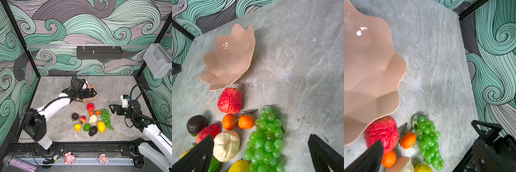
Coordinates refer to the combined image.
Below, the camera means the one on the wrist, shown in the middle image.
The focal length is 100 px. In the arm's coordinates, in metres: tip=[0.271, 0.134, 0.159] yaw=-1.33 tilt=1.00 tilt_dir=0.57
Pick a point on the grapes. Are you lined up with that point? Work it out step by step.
Grapes: at (265, 139)
Where the gripper would land if lowered straight down: (289, 137)
Gap right in the picture ≈ -0.044 m
Gap up in the picture ≈ -0.006 m
Picture right, in the arm's axes = (cos(yaw), sin(yaw)) = (cos(-1.33), sin(-1.33)) = (0.238, -0.971)
Picture up, in the arm's axes = (-sin(yaw), cos(yaw)) = (0.971, 0.238)
Move = gap right × picture right + gap up × picture up = -0.044 × (0.238, -0.971) + (-0.006) × (0.971, 0.238) = (-0.016, 0.041) m
New position = tip + move = (0.271, 0.134) + (-0.016, 0.041) = (0.255, 0.175) m
Distance to move = √((-0.016)² + 0.041²) = 0.044 m
Lined up (within 0.02 m)? 0.044 ≥ 0.02, so no
